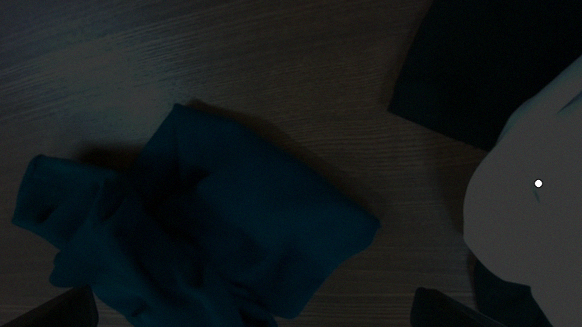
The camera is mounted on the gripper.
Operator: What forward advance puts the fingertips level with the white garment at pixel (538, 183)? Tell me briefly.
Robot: 11.4 cm ahead.
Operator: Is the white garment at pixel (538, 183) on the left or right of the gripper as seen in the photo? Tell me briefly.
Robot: right
